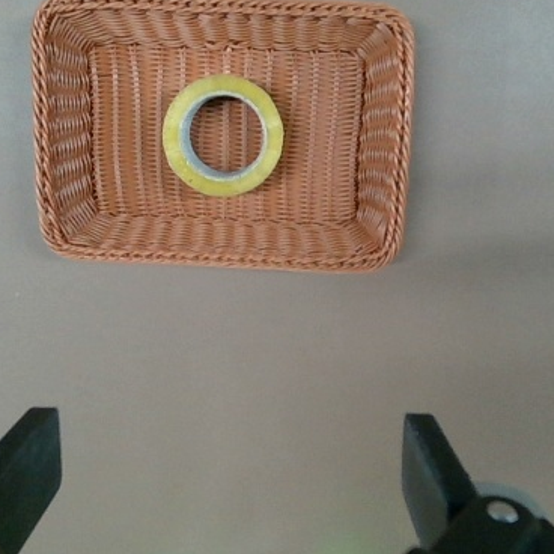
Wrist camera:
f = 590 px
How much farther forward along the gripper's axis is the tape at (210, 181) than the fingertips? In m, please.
0.399
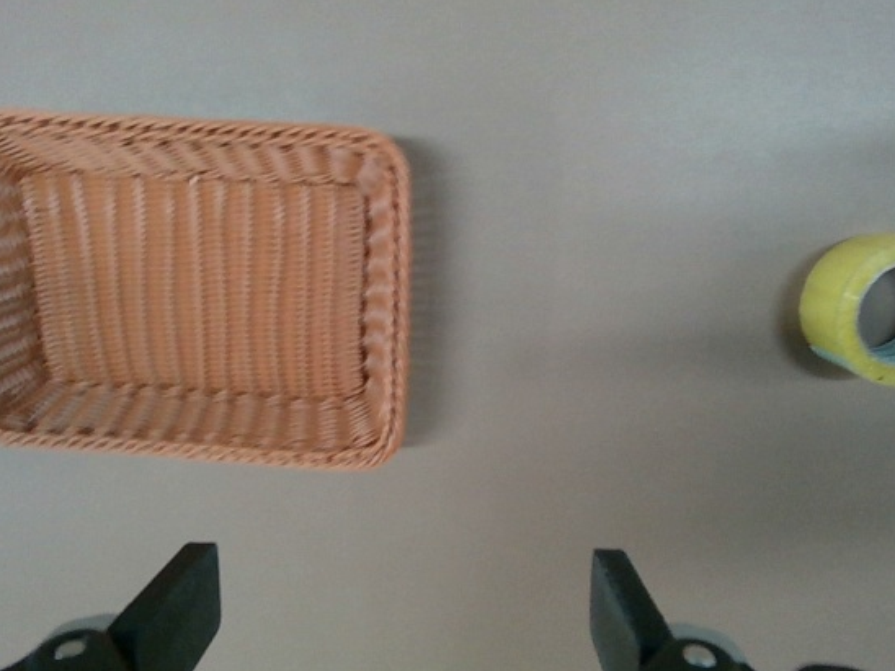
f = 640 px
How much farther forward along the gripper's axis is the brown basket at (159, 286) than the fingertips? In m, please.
0.350
